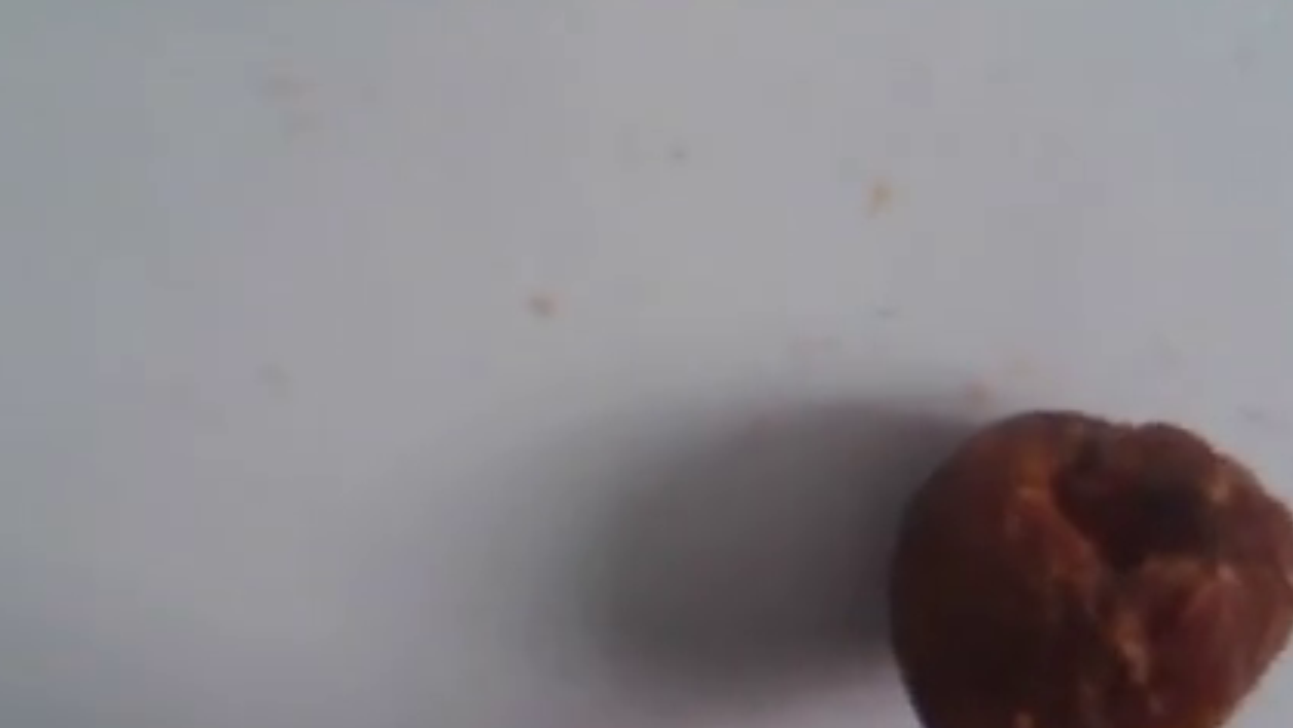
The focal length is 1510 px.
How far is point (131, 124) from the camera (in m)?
0.10
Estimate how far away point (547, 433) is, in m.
0.11
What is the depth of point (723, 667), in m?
0.12
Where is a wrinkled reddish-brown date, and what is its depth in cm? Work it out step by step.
Location: (1097, 572)
Opposite edges: (920, 490), (1226, 715)
Size in pixels = √((1226 − 920)² + (715 − 490)²) = 380 px
Real size ≈ 2.6 cm
Distance = focal length × real size ÷ size in pixels = 1510 × 2.6 ÷ 380 = 10.3 cm
